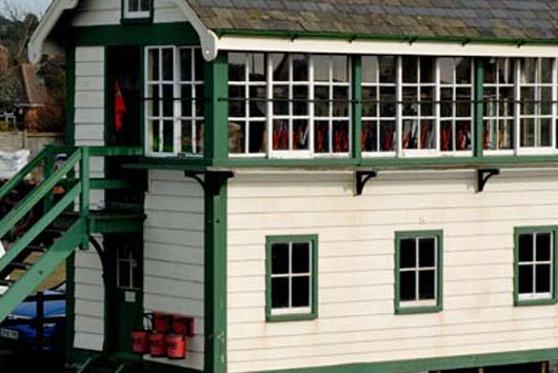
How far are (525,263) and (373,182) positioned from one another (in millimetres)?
2731

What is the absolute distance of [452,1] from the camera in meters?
21.8

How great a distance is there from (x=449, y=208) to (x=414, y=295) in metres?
1.21

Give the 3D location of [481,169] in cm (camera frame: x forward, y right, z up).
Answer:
(2154, 258, 22)

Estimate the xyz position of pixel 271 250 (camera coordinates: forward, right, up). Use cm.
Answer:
(1992, -9, -75)

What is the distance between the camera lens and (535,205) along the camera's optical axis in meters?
22.2

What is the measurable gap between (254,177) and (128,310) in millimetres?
2682

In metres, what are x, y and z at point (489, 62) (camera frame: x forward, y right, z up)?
(21.84, 2.72, 1.60)

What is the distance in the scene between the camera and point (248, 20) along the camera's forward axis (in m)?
19.5

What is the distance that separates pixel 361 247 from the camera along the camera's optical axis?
20715 mm

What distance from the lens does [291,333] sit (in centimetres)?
2008

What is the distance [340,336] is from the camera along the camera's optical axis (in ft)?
67.2

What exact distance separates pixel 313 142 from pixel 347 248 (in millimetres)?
1376

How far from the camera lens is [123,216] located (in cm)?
2034

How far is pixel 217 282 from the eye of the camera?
63.6 ft

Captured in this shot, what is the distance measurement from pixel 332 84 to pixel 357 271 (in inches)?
90.7

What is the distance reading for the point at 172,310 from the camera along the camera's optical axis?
794 inches

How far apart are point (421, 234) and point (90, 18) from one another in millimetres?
5050
